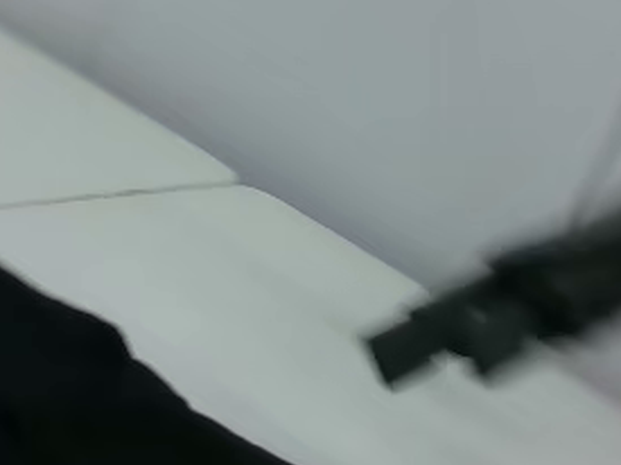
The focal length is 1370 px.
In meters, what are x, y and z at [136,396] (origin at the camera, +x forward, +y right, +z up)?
(0.521, -0.066, -0.063)

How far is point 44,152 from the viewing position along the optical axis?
2.558 feet

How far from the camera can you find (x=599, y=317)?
52.3 centimetres

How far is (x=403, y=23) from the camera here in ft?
2.929

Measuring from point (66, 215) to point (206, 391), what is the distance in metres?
0.162

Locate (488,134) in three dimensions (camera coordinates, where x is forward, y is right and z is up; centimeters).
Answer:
(88.2, 11.1, 6.2)

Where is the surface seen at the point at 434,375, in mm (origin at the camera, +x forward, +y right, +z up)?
(751, 66, -77)

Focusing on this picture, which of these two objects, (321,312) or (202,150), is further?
(202,150)

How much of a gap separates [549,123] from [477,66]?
57 millimetres

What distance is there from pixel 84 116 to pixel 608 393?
37.1 centimetres

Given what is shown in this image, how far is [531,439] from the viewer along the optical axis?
0.734 meters

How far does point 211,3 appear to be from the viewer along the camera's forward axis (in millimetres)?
938

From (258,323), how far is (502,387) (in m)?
0.168

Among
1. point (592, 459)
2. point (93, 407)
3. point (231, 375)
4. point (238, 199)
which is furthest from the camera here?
point (238, 199)

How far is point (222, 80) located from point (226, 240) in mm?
187

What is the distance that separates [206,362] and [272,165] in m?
0.334

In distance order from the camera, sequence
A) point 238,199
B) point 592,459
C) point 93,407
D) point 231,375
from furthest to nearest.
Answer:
point 238,199
point 592,459
point 231,375
point 93,407

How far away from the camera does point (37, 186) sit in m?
0.725

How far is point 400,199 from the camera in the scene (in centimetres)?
90.8

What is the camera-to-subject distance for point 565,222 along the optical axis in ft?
2.862

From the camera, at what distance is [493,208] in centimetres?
88.8

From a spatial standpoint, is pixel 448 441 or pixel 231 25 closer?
pixel 448 441
